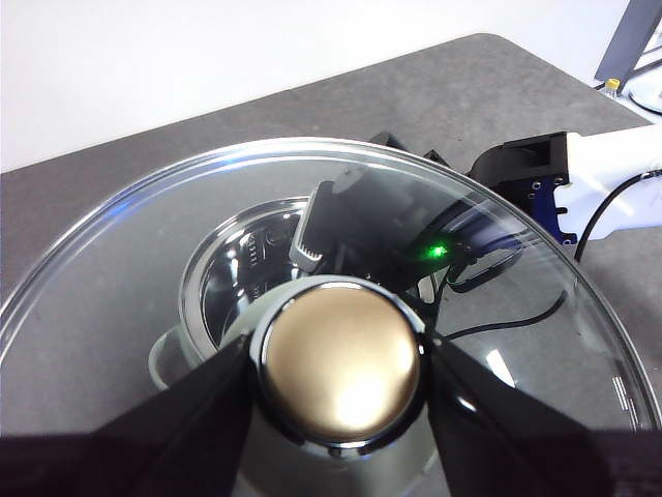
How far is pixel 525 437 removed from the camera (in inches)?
2.97

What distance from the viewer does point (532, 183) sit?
14.86 inches

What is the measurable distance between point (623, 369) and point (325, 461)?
0.125 m

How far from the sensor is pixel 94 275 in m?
0.187

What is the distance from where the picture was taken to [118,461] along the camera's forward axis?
0.062 m

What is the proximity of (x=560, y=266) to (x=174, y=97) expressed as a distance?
2.389 feet

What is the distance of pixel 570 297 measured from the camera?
190mm

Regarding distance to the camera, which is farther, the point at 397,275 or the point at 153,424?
the point at 397,275

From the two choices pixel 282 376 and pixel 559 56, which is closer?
pixel 282 376

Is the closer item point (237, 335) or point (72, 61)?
point (237, 335)

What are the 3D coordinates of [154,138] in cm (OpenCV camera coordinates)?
(-30.9, -18.6, 79.1)

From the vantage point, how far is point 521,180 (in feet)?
1.237

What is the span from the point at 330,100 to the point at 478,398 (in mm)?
865

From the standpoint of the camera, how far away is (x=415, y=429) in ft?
0.394

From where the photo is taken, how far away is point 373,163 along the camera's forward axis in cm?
21.4

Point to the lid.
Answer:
[156,269]

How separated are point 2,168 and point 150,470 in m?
0.784

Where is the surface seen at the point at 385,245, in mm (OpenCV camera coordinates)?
(22, -1, 226)
